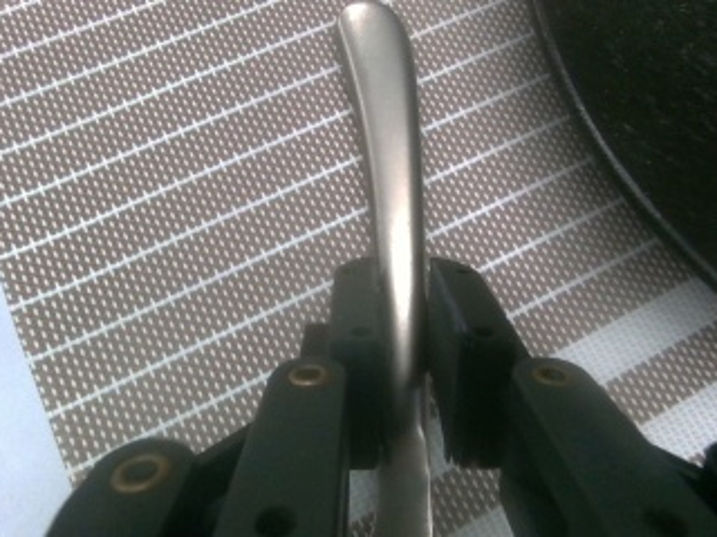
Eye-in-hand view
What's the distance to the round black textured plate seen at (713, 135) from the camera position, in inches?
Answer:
4.4 in
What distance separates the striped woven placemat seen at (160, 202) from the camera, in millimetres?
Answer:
114 mm
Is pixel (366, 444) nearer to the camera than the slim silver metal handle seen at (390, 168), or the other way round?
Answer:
pixel (366, 444)
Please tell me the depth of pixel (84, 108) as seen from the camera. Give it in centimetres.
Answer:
11.9 cm
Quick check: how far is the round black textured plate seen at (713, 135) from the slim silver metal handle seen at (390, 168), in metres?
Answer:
0.076 m
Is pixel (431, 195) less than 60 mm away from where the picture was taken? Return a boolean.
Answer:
false
